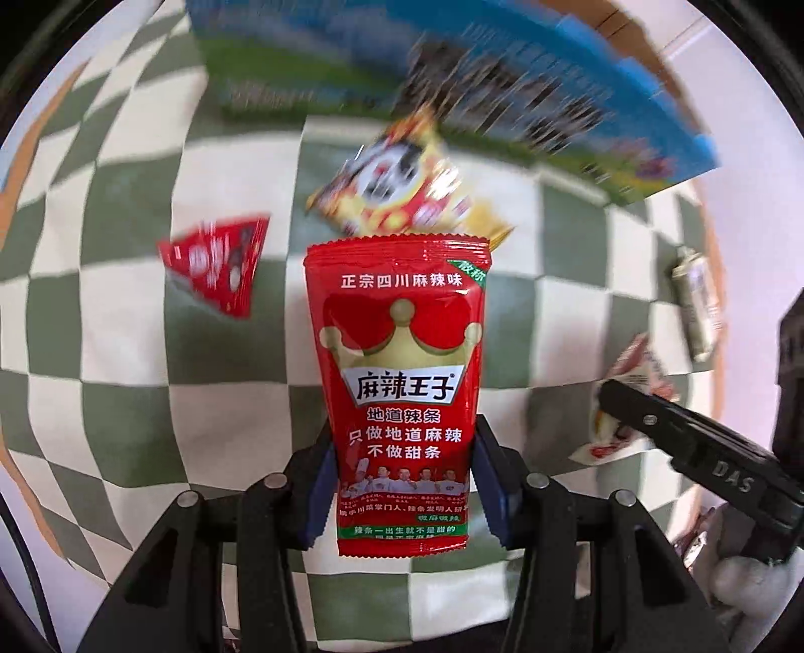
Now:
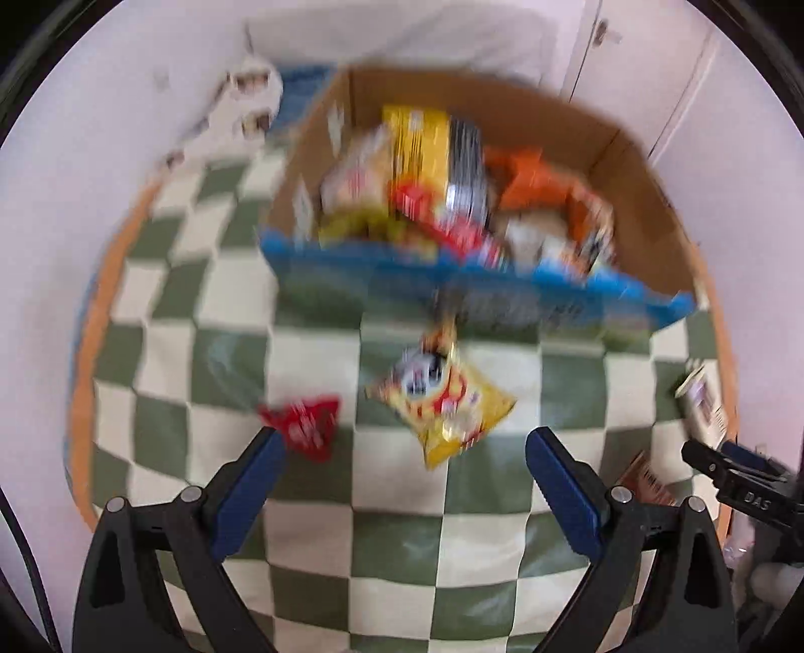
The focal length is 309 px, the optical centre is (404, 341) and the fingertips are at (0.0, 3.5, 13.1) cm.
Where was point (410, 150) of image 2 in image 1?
out of view
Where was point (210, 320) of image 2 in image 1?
[110, 157]
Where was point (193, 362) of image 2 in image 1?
[86, 212]
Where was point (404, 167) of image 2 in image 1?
out of view
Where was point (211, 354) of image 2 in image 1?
[109, 195]
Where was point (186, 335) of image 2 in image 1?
[85, 184]
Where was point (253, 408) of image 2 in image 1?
[152, 250]
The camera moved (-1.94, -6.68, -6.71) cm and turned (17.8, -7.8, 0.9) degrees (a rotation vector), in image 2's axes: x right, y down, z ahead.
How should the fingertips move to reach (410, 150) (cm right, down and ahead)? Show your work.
Match in image 1: out of view, so can't triangulate
Estimated depth ≈ 25.8 cm
Right of the camera ≈ 0.5 cm
Down from the camera ≈ -18.5 cm
From the fingertips = (right, down, depth) - fingertips = (0.5, -18.5, 25.8) - (0.0, 3.5, 13.1) = (0.5, -22.0, 12.7) cm
If I closed now, would that point be between the fingertips? no
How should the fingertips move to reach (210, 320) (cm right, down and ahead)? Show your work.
Match in image 1: (110, 157)
Lens distortion: too large to triangulate
Estimated depth ≈ 24.1 cm
Right of the camera ≈ -17.7 cm
Down from the camera ≈ -1.9 cm
From the fingertips = (right, down, depth) - fingertips = (-17.7, -1.9, 24.1) - (0.0, 3.5, 13.1) = (-17.7, -5.4, 11.0) cm
If I closed now, would that point be between the fingertips? no
